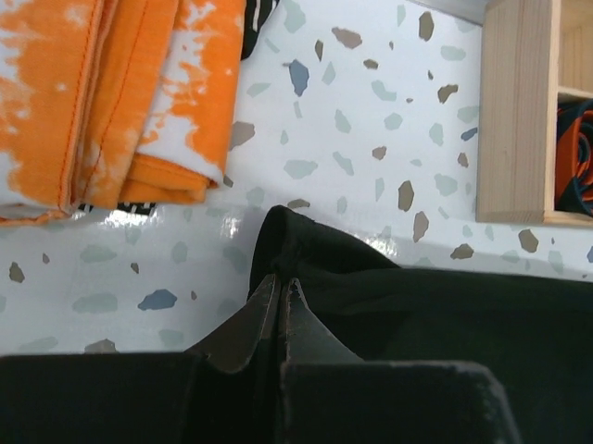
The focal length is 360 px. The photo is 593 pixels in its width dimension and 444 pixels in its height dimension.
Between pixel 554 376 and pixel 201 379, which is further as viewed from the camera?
pixel 554 376

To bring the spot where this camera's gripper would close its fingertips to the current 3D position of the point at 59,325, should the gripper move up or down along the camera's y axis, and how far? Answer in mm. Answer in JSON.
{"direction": "down", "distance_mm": 27}

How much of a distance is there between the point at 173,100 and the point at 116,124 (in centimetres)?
2.9

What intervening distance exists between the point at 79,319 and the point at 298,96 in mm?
174

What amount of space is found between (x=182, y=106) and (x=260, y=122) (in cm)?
5.2

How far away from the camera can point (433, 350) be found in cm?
23.9

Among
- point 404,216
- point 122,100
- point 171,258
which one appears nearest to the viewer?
point 122,100

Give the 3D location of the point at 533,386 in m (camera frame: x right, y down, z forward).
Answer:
(0.167, 0.117, 0.259)

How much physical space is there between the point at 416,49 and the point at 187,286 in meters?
0.214

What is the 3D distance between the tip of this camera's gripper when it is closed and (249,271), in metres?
0.067

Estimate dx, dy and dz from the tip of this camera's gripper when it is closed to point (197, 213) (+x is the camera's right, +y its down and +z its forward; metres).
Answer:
(-0.051, -0.031, 0.055)

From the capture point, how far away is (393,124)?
239 mm

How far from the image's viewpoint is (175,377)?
3.2 centimetres

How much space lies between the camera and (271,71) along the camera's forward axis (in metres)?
0.216

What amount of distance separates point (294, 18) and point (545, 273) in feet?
0.857

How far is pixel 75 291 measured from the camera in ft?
0.606

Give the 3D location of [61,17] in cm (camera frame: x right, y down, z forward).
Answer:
(-9.6, -8.3, 14.3)

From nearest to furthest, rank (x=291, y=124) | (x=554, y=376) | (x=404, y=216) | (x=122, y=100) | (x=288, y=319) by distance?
(x=288, y=319) < (x=122, y=100) < (x=291, y=124) < (x=404, y=216) < (x=554, y=376)

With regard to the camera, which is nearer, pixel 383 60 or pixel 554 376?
pixel 383 60

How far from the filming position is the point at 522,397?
0.842 feet

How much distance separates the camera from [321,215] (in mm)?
224

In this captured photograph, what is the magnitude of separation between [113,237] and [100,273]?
20mm

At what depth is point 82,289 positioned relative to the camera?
0.609ft

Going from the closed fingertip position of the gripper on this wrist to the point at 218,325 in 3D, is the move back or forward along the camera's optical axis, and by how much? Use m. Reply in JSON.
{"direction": "forward", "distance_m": 0.057}

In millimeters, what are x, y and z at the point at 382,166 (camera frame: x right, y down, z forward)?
(52, -38, 237)

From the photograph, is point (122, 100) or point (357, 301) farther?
point (357, 301)

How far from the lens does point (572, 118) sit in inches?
8.14
